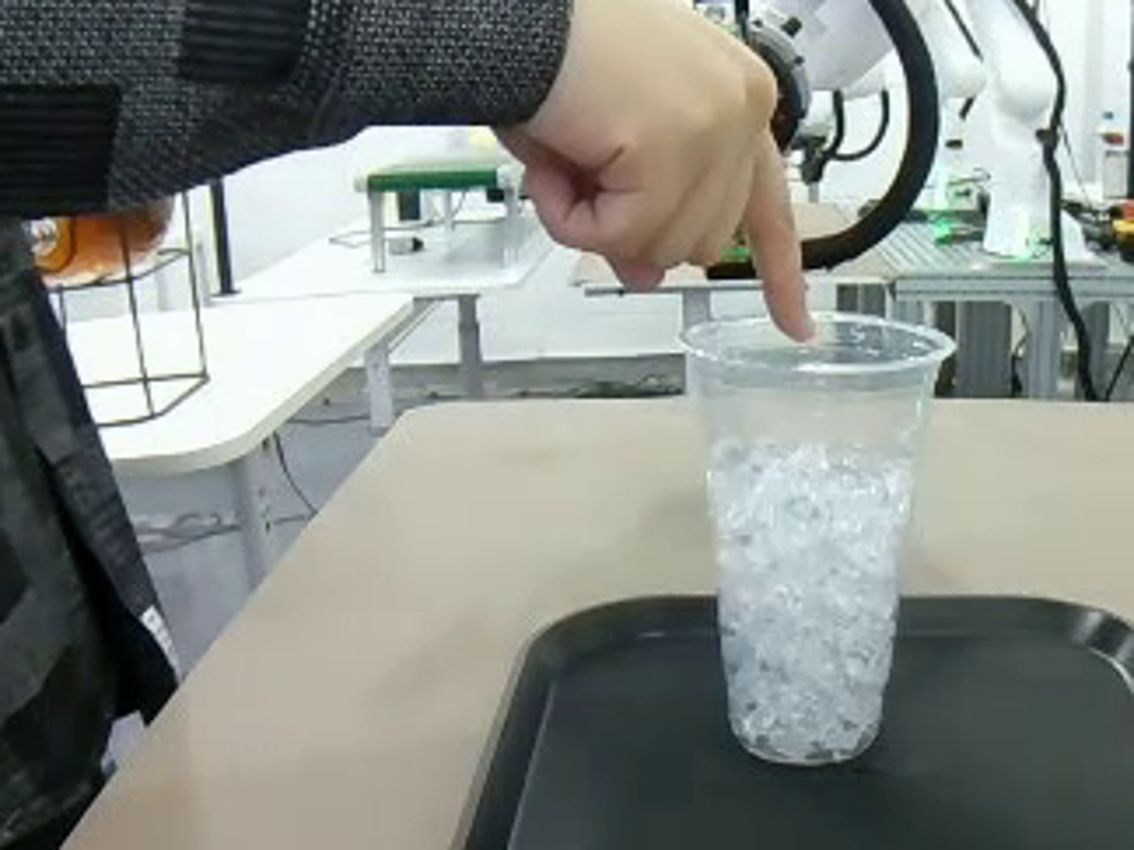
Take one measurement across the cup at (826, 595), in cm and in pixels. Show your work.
Actual size ~ 15.9 cm
Opposite edges: (816, 316), (833, 760)
Size in the image = sqrt((833 - 816)**2 + (760 - 316)**2) = 444 px
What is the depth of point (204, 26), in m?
0.260
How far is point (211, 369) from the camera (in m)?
1.033
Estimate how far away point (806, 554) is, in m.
0.411
